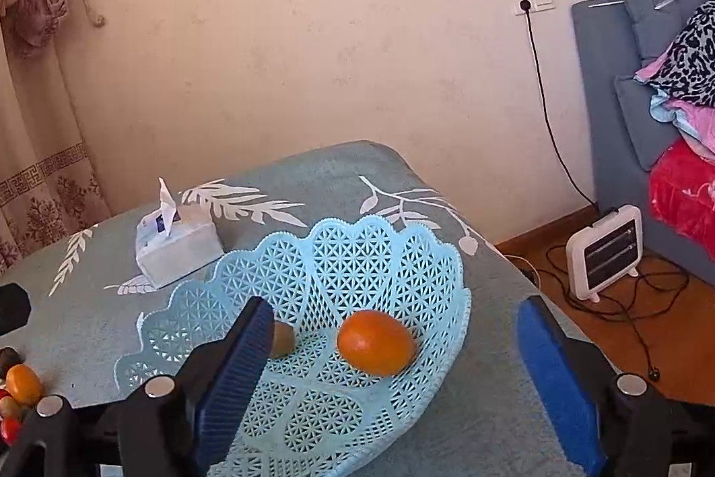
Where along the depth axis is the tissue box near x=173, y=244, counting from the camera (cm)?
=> The camera is 38.5 cm from the tissue box near x=173, y=244.
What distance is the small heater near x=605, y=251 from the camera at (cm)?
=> 116.6 cm or so.
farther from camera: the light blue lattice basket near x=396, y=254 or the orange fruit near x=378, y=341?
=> The more distant is the light blue lattice basket.
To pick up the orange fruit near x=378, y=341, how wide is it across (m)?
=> Something like 0.042 m.
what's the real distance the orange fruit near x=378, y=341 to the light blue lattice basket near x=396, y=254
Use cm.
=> Somewhere around 7.0 cm.
